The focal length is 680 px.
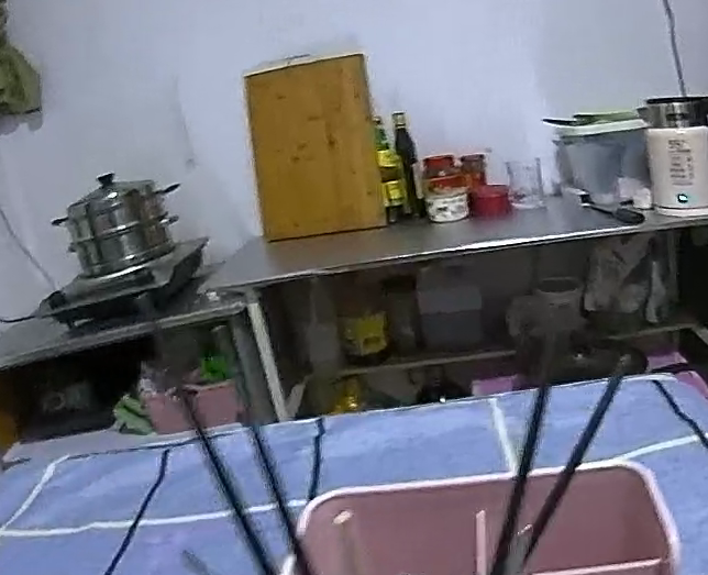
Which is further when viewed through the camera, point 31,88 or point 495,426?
point 31,88

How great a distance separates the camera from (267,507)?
535 millimetres

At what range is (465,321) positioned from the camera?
1626 mm

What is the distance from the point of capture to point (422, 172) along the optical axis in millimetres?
1645

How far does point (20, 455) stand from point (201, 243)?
26.76 inches

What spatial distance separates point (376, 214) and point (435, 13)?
53.9 cm

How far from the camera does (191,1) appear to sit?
1.628 metres

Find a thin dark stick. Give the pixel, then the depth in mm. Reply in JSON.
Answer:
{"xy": [208, 573], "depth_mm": 458}

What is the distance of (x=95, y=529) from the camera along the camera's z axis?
1.801ft

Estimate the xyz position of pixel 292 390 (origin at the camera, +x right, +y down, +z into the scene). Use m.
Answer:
(-0.138, 0.232, 1.518)

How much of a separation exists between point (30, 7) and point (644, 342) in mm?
1818

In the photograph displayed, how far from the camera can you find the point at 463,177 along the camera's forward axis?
5.306ft

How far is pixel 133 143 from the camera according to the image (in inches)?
67.92

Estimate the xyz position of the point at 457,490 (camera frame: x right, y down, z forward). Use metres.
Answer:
(0.045, 0.086, 0.280)

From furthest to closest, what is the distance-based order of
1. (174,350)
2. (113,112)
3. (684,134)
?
(113,112)
(174,350)
(684,134)

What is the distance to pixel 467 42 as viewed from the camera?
5.262 feet

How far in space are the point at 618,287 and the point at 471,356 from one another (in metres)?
0.395
